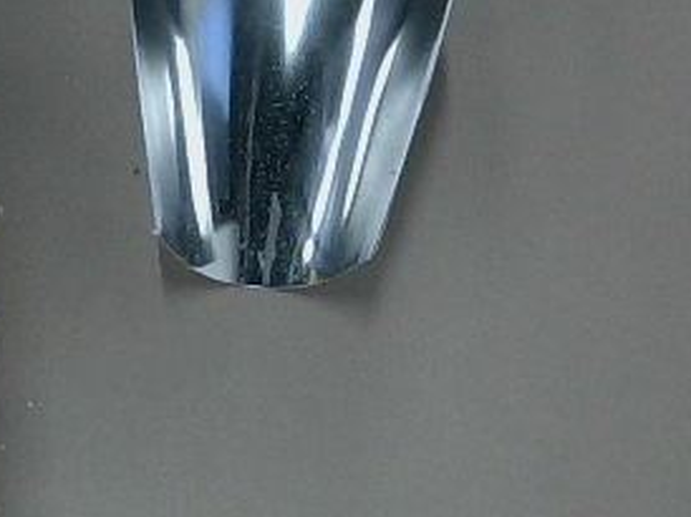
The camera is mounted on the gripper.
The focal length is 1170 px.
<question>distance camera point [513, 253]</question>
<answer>Roughly 39.7 centimetres.</answer>
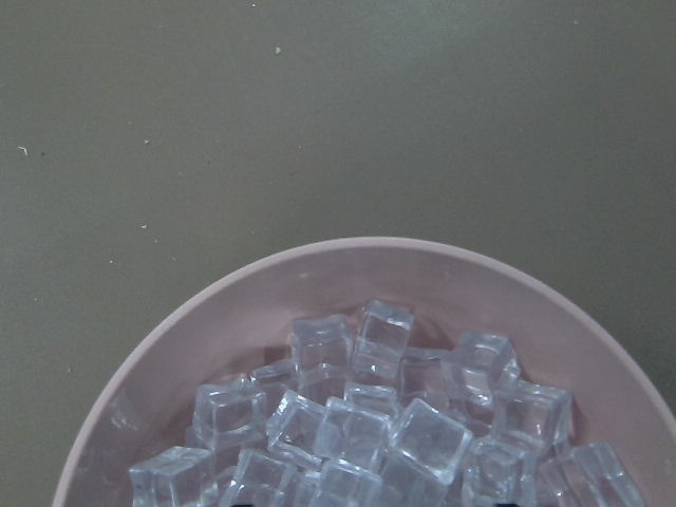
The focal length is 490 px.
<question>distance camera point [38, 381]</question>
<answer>Roughly 25.0 centimetres.</answer>
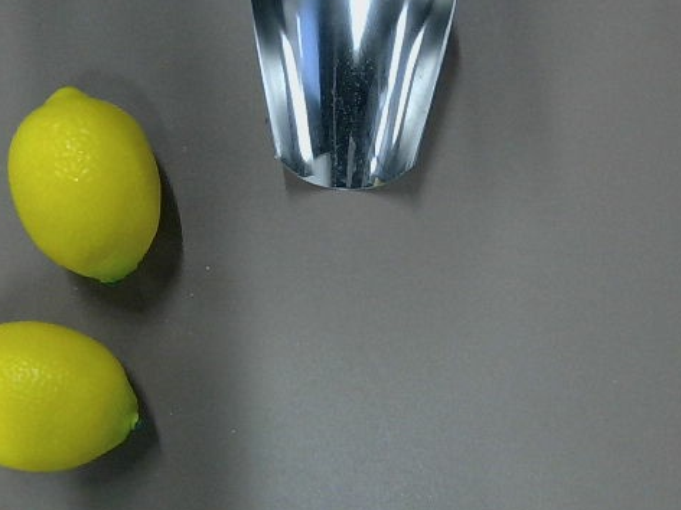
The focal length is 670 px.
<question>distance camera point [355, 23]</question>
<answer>Roughly 31.5 centimetres.</answer>
